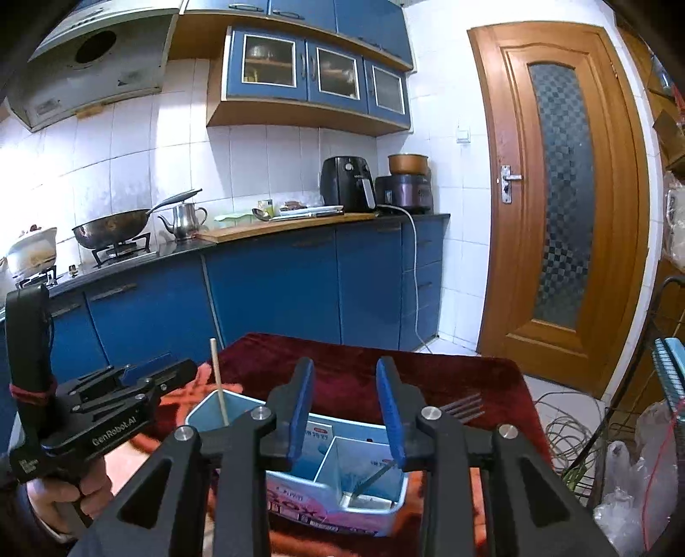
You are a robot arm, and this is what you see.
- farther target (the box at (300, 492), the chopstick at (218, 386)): The chopstick
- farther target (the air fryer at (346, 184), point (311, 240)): The air fryer at (346, 184)
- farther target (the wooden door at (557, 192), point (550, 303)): Point (550, 303)
